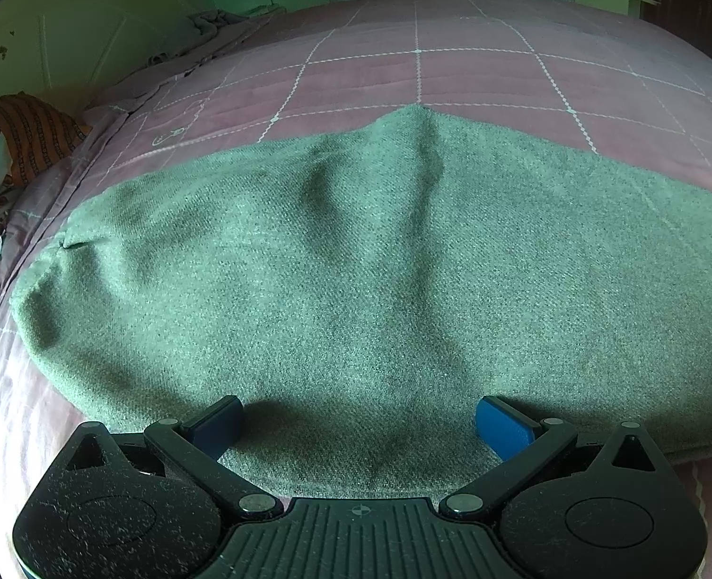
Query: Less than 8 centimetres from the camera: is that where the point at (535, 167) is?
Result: No.
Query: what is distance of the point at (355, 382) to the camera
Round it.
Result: Its depth is about 14 centimetres.
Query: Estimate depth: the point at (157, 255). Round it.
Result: The point at (157, 255) sits about 20 centimetres away.
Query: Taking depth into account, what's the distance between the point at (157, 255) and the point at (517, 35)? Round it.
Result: Roughly 55 centimetres in a straight line.
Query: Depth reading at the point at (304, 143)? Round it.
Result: That's 25 centimetres.
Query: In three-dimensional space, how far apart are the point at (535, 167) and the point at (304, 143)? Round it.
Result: Roughly 17 centimetres in a straight line.
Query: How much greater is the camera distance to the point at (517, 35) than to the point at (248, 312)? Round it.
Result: Just about 22 centimetres.
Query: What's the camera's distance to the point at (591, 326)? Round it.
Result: It's about 13 centimetres away.
